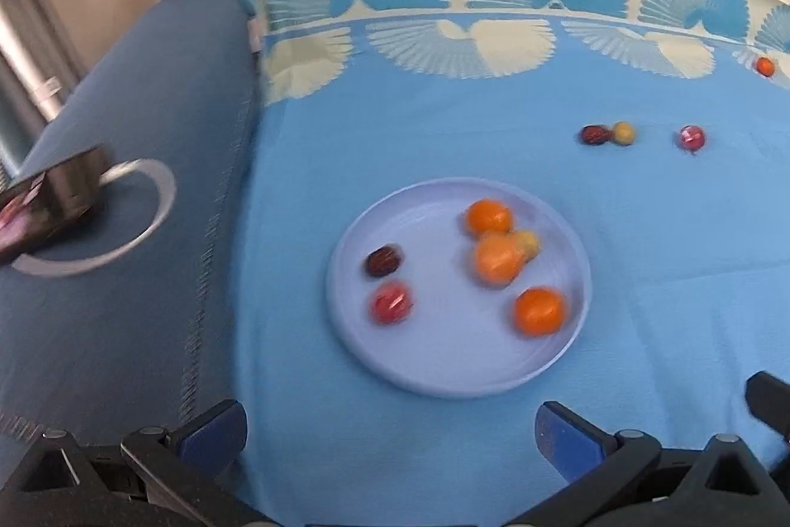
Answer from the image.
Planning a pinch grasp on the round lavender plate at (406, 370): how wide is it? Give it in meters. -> 0.204 m
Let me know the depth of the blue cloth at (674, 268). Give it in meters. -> 0.340 m
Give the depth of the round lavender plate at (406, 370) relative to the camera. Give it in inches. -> 12.4 in
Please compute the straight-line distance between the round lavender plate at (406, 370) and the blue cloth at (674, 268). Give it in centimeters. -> 25.6 cm
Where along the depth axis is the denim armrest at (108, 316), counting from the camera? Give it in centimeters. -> 22.6 cm
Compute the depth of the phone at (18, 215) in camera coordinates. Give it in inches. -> 8.6 in
